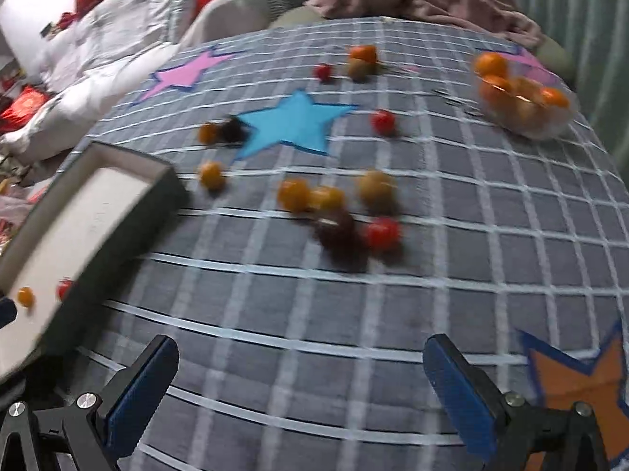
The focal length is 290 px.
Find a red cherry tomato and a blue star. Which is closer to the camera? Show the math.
Red cherry tomato: at (382, 235), depth ≈ 15.8 cm
Blue star: at (300, 122), depth ≈ 25.3 cm
Compare the depths: 15.8 < 25.3
Closer to the camera: red cherry tomato
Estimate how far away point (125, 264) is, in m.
0.196
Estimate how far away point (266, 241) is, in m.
0.188
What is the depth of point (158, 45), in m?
0.967
